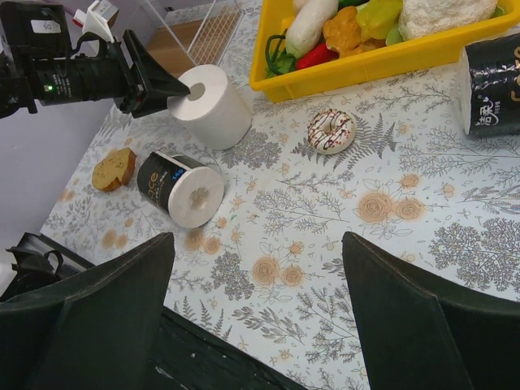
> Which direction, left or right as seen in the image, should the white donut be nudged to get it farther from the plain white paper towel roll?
right
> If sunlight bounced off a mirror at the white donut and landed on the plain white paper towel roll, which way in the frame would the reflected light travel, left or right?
left
